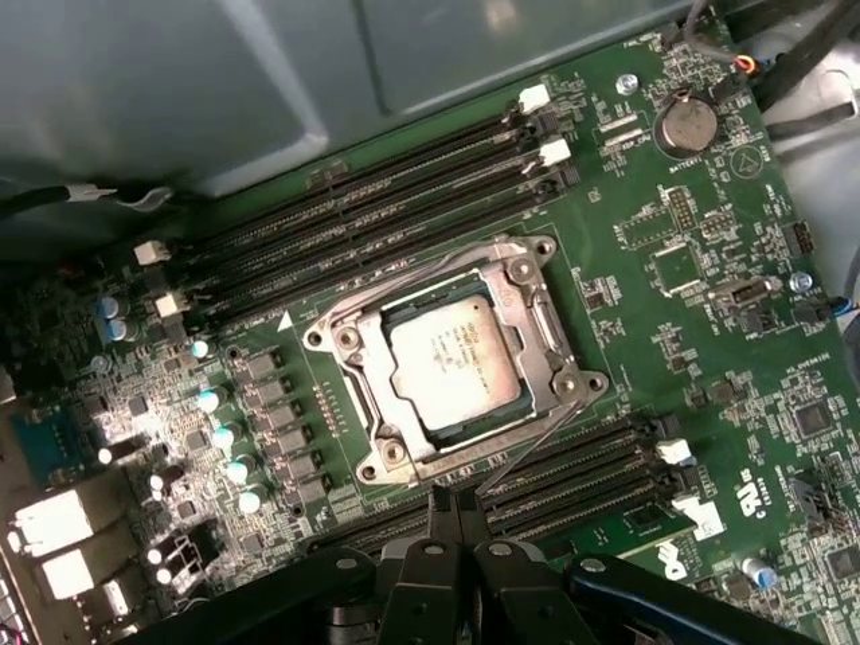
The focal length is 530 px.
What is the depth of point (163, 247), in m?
0.193
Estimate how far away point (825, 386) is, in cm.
20.7
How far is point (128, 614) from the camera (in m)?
0.200
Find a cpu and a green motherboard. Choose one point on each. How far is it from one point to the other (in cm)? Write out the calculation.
Cpu: at (453, 366), depth: about 20.0 cm
Green motherboard: at (698, 337), depth: about 20.7 cm
Offset across the image: about 9.7 cm
Depth offset = 20.7 - 20.0 = 0.7 cm
Total distance = sqrt(offset across the image^2 + depth offset^2) = sqrt(9.7^2 + 0.7^2) = 9.7 cm
